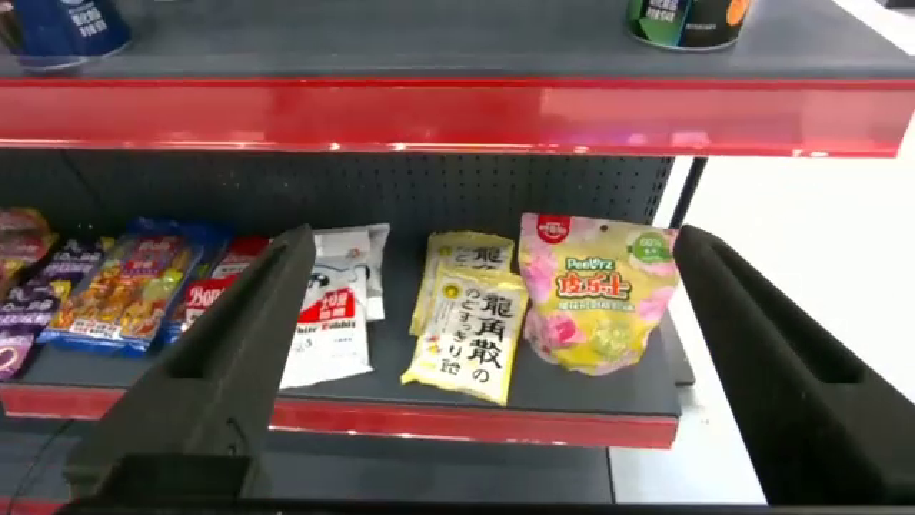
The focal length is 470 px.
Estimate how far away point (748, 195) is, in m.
1.55
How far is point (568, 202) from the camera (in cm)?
70.7
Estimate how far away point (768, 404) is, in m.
0.09
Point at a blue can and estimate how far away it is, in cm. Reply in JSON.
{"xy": [59, 33], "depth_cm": 25.8}
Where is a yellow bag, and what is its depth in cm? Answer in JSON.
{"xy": [468, 341], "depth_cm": 59.6}
